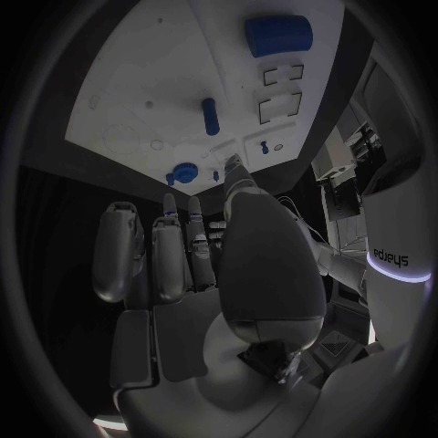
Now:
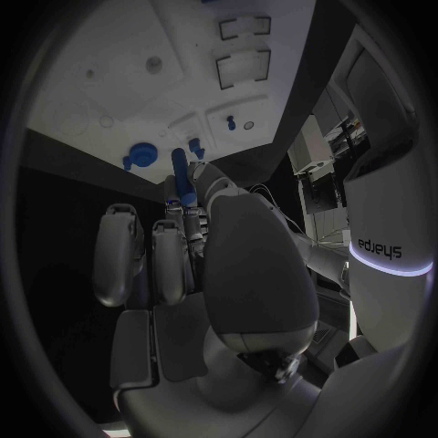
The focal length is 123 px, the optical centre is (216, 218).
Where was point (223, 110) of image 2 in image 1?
[258, 137]
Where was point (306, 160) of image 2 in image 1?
[328, 166]
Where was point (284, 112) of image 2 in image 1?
[308, 134]
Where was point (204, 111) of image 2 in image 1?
[242, 138]
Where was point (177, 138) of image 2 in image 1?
[216, 159]
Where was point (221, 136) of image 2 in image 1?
[254, 157]
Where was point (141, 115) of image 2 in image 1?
[189, 141]
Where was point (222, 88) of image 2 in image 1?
[261, 123]
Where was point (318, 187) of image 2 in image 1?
[341, 192]
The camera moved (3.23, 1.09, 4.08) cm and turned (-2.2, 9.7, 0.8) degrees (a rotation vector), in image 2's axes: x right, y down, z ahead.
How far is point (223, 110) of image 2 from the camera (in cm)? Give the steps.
In image 1: (258, 137)
Lens distortion: too large to triangulate
Depth ≈ 17.8 cm
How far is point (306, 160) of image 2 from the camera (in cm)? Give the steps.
In image 1: (328, 166)
Lens distortion: too large to triangulate
Depth ≈ 120.7 cm
